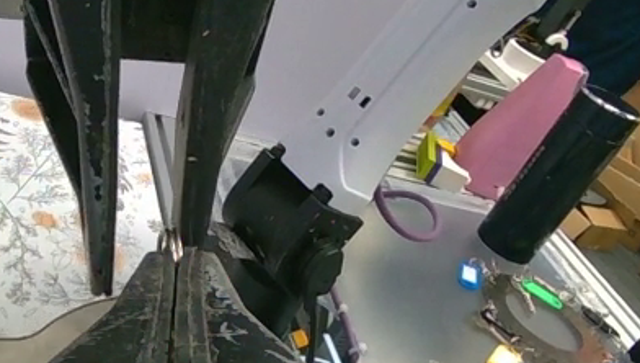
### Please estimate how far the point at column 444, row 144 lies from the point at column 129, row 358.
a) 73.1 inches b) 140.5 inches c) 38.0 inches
c

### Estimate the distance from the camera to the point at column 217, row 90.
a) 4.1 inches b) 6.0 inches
b

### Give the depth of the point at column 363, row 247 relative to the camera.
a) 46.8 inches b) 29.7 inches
b

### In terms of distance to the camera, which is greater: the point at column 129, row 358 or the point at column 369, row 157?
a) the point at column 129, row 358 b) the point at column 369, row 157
b

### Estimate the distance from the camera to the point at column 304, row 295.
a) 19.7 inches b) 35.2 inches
a

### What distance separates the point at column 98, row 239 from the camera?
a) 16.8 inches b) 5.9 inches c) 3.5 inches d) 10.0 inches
b

